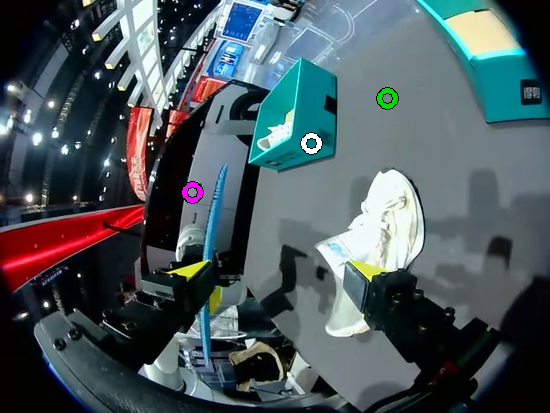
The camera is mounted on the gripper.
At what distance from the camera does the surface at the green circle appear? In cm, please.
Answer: 31
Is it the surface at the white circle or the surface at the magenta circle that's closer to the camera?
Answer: surface at the white circle
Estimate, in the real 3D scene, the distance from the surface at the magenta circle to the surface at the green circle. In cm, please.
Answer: 257
